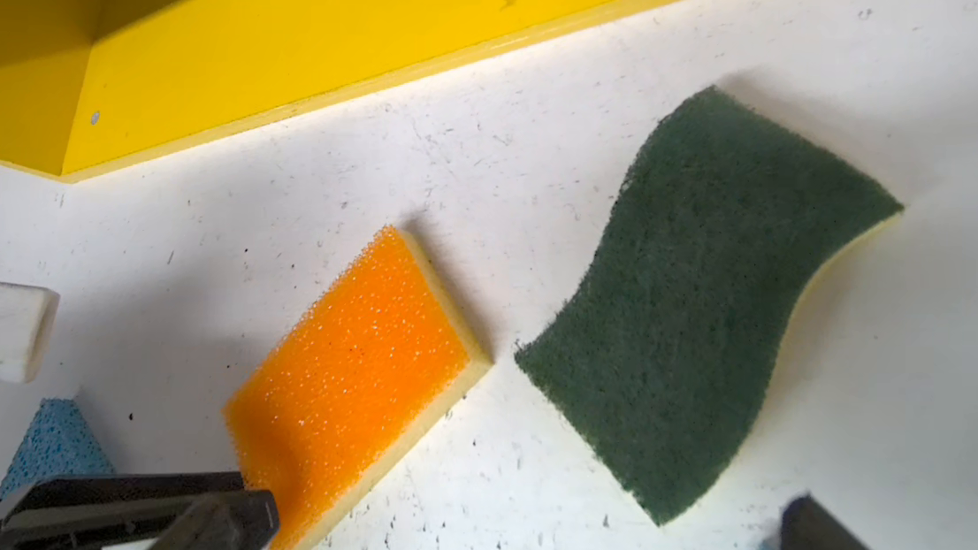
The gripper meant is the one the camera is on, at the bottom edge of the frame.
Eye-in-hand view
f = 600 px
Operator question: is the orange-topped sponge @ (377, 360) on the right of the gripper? nope
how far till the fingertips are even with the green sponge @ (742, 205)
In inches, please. 3.9 inches
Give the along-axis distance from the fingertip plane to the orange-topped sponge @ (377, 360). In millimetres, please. 122 millimetres
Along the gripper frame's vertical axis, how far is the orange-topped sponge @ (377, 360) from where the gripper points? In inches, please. down by 3.0 inches
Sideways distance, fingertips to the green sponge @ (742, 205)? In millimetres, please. right by 71 millimetres
